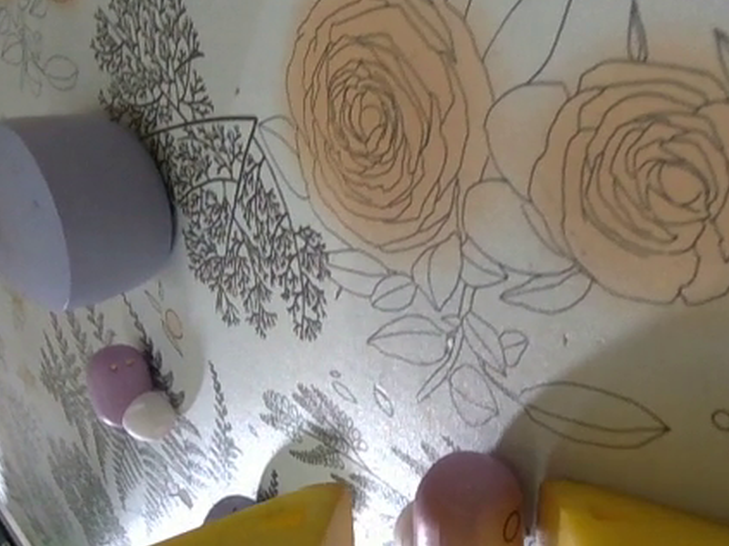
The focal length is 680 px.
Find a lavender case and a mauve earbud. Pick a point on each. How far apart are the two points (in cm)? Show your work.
Lavender case: pixel (64, 205), depth ≈ 12.3 cm
Mauve earbud: pixel (469, 527), depth ≈ 8.8 cm
Difference in the image plane ≈ 8.6 cm
Depth difference = 12.3 − 8.8 = 3.5 cm
Straight-line distance = √(difference in the image plane² + depth difference²) = √(8.6² + 3.5²) = 9.3 cm
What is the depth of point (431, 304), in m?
0.098
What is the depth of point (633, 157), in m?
0.071
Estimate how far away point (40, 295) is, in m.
0.141
